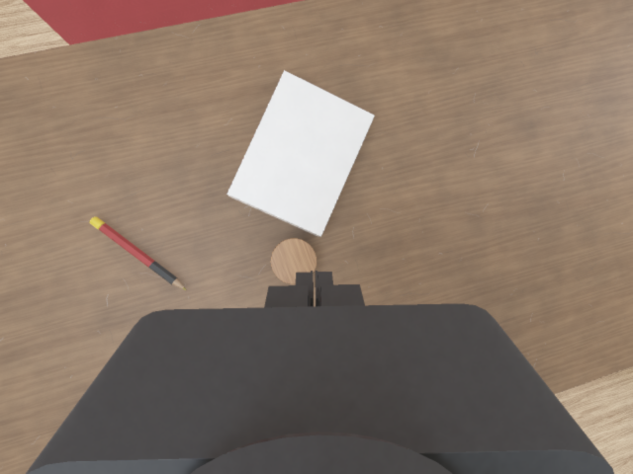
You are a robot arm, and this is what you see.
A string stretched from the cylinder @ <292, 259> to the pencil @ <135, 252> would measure 16.8 cm.
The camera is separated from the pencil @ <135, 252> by 37.8 cm.
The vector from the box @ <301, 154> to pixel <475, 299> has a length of 27.4 cm.
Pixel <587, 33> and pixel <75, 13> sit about 95.6 cm from each other.
